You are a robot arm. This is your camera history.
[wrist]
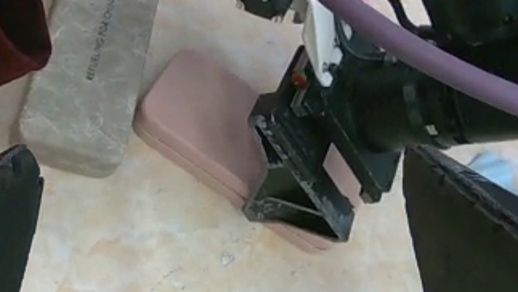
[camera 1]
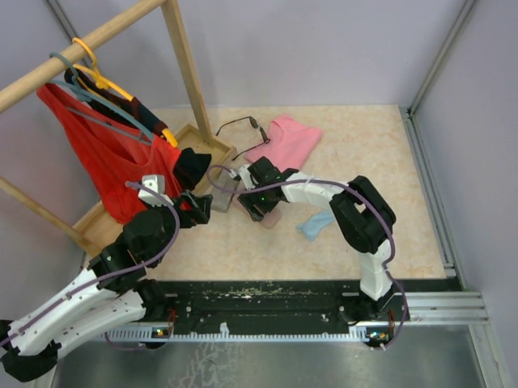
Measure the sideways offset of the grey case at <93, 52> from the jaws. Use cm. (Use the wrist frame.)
left: 8.2 cm
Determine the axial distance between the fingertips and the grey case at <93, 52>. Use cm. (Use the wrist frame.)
18.8 cm
